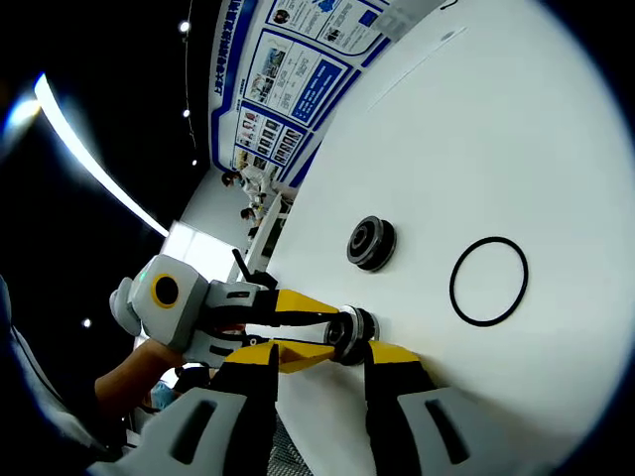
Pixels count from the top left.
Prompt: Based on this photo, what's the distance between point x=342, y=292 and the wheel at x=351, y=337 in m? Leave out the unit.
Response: 0.07

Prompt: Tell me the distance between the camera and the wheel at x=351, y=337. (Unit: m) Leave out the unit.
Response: 0.12

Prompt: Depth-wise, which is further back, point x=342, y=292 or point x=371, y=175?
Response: point x=371, y=175

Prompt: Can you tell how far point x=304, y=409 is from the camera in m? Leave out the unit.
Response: 0.15

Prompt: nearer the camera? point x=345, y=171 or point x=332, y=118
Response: point x=345, y=171

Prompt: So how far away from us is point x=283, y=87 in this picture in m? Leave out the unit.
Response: 1.93

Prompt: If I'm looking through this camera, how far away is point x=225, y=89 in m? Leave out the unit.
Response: 2.02

